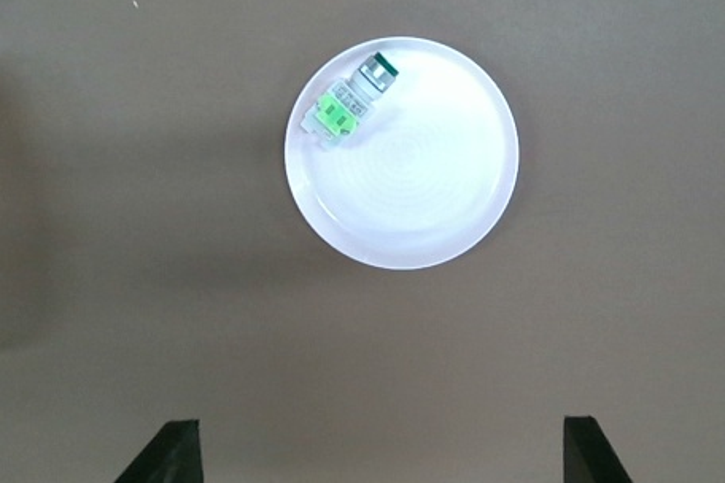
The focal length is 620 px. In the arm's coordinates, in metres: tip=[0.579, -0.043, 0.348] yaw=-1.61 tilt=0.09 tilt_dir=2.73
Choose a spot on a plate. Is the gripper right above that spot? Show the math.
Plate: at (414, 188)
Going straight down, the gripper lands at: (420, 193)
Gap right in the image ≈ -0.005 m
Gap up in the image ≈ 0.005 m
Image right, in the arm's axes = (cos(yaw), sin(yaw)) = (cos(-1.61), sin(-1.61)) = (-0.039, -0.999)
Image up, in the arm's axes = (-sin(yaw), cos(yaw)) = (0.999, -0.039)
Move = gap right × image right + gap up × image up = -0.005 × (-0.039, -0.999) + 0.005 × (0.999, -0.039) = (0.005, 0.005) m
New position = tip + move = (0.579, -0.043) + (0.005, 0.005) = (0.584, -0.038) m
Distance to move = √(0.005² + 0.005²) = 0.007 m
Lined up (within 0.02 m)? 0.007 < 0.02, so yes
